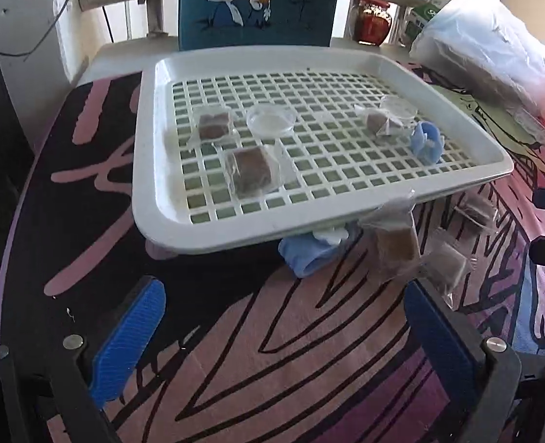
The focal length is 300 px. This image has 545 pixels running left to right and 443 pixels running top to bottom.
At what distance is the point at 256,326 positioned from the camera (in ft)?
0.482

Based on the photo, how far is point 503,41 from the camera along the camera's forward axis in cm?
30.9

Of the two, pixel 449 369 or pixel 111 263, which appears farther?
pixel 111 263

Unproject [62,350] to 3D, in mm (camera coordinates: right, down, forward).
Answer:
(-56, 36, 61)

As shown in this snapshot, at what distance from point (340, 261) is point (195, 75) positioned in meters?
0.250

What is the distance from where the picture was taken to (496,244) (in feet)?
0.634

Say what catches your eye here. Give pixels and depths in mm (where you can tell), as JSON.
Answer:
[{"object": "patterned cloth", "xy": [280, 378], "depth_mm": 130}, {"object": "white grid tray", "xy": [164, 140]}, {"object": "blue sock", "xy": [309, 252], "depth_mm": 155}]

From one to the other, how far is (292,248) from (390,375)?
87 millimetres

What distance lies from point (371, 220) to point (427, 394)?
10.3cm

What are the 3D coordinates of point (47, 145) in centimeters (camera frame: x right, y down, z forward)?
(-21.3, -6.6, 21.6)

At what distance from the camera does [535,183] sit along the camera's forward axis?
25.5 centimetres

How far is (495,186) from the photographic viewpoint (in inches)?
9.51

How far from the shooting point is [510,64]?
0.351 meters

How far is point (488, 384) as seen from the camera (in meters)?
0.050

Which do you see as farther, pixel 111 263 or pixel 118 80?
pixel 118 80

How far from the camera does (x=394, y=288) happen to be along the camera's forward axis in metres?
0.166

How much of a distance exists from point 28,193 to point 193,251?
0.167 m

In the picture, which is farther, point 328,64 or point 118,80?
point 328,64
